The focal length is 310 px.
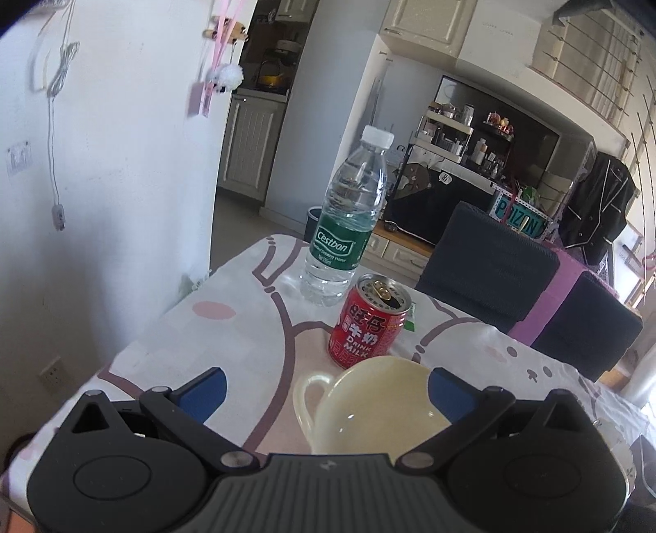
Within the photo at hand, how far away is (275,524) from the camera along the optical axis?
42 millimetres

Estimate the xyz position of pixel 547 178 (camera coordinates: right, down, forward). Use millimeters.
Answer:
(1640, -899, 1704)

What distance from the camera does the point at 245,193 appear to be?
2264mm

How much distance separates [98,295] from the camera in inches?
25.90

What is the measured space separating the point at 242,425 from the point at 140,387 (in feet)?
0.339

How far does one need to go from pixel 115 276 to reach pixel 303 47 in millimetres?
1805

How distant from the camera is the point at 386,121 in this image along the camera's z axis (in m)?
2.054

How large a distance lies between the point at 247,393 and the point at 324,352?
0.105 m

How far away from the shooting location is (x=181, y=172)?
0.769 metres

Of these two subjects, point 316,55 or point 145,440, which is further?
point 316,55

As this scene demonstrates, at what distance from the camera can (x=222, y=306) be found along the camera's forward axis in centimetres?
35.2

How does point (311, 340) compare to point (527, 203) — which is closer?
point (311, 340)

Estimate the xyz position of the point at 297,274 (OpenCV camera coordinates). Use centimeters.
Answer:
(-4.2, -3.5, 44.4)

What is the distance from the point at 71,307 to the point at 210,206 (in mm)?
598

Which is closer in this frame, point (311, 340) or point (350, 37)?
point (311, 340)

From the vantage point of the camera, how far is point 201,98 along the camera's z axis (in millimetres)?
669

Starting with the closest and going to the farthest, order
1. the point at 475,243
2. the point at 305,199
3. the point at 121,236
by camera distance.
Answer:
the point at 121,236 < the point at 475,243 < the point at 305,199

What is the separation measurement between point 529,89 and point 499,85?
262mm

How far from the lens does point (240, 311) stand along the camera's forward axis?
35.5 centimetres

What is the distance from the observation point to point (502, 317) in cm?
87.0

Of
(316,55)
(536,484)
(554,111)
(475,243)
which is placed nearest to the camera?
(536,484)

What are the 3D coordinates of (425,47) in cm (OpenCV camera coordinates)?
(58.4, -149.1, 128.0)

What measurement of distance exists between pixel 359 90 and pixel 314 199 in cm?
82.5
